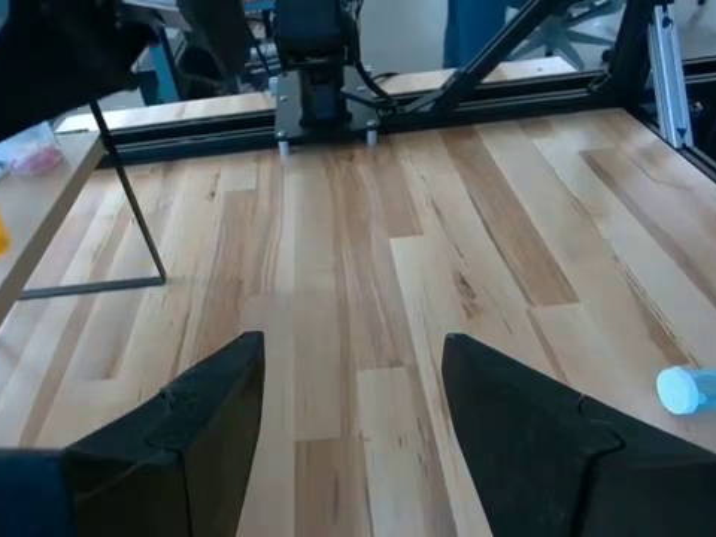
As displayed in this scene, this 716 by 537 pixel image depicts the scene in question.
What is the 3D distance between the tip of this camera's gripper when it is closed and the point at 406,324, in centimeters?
26.2

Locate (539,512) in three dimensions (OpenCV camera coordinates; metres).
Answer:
(0.027, 0.036, 0.073)

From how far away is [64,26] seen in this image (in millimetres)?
161

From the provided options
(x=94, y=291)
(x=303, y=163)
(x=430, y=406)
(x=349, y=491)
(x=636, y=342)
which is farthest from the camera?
(x=303, y=163)

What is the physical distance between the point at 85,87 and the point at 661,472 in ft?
0.655

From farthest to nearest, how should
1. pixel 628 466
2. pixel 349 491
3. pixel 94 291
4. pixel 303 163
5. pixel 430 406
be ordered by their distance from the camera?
pixel 303 163 > pixel 94 291 > pixel 430 406 > pixel 349 491 > pixel 628 466

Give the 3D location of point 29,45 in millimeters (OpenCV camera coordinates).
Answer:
(-114, -78, 158)

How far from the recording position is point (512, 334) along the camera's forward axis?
0.357 metres

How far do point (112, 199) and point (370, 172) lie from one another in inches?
11.56

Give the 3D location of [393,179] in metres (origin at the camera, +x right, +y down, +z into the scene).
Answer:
(0.036, -0.094, 0.519)

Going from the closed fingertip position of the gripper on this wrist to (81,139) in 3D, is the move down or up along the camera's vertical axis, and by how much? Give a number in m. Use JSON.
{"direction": "up", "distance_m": 0.107}

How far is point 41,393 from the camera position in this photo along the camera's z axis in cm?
33.7

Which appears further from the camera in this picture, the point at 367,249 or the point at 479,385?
the point at 367,249

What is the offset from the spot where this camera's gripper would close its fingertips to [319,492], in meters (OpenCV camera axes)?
(-0.023, 0.110, 0.167)

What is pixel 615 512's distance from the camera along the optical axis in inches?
2.31

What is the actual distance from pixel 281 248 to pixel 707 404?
1.081 ft

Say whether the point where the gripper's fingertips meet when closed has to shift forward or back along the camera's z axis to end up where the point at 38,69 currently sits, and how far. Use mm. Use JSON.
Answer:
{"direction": "forward", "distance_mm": 53}

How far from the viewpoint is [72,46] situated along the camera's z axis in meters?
0.165

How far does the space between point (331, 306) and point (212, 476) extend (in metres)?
0.322

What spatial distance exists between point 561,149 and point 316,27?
29.4 cm

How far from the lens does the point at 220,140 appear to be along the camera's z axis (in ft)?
1.910

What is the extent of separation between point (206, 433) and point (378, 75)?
71.4 centimetres

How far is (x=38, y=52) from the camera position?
0.527 ft

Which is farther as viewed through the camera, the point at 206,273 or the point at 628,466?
the point at 206,273

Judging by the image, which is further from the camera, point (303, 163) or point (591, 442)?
point (303, 163)

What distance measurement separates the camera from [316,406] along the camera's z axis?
319 millimetres

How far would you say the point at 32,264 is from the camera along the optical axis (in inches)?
9.12
